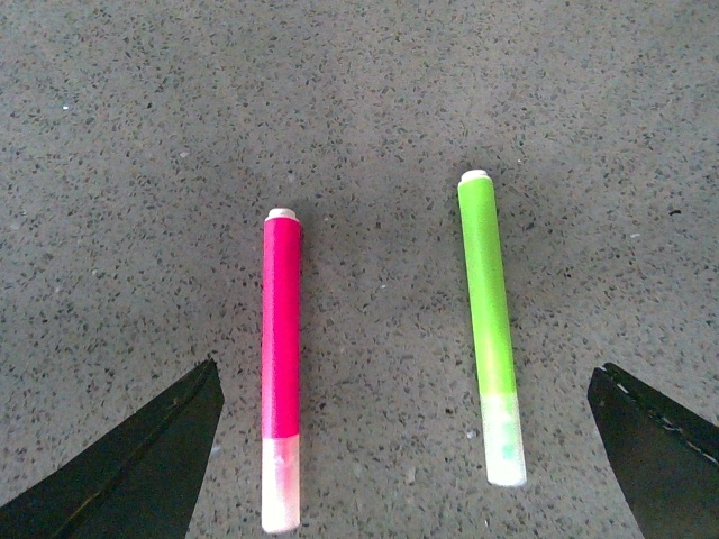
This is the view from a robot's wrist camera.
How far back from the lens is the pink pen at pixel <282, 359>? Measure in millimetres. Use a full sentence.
Relative to the camera, the pink pen at pixel <282, 359> sits at a depth of 180 millimeters.
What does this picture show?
Two slim pen-like sticks, one bright pink and one bright green, each with pale ends, lie on a speckled grey surface with dark gripper fingers at the lower left and right.
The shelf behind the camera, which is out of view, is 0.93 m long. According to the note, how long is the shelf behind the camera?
0.93 m
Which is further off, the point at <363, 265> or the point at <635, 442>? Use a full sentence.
Depth comparison of the point at <363, 265> and the point at <635, 442>: the farther is the point at <363, 265>.
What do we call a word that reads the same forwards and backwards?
It is called a palindrome.
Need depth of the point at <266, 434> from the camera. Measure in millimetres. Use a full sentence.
The picture puts the point at <266, 434> at a depth of 175 millimeters.
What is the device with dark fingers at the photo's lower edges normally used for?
Grasping and holding things
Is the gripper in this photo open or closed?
It is open
